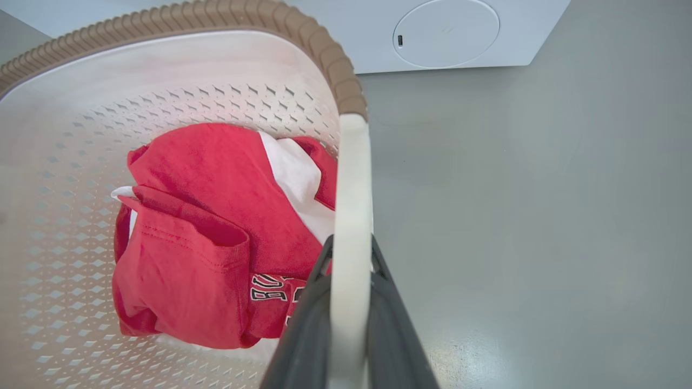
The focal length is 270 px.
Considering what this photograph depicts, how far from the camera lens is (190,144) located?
189 mm
